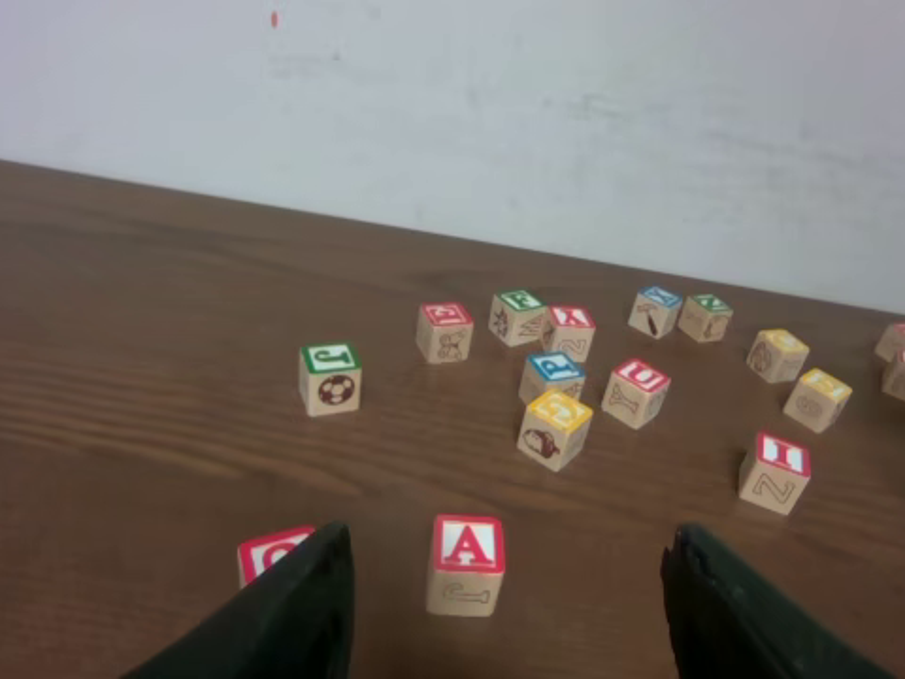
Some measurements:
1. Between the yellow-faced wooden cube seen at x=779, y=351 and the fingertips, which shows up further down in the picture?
the fingertips
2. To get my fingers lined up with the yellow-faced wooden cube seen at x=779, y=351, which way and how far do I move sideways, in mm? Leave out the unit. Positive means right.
210
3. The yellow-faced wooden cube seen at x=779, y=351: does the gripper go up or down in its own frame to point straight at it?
down
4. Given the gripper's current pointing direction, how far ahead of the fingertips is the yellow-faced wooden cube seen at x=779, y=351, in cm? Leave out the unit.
34.7
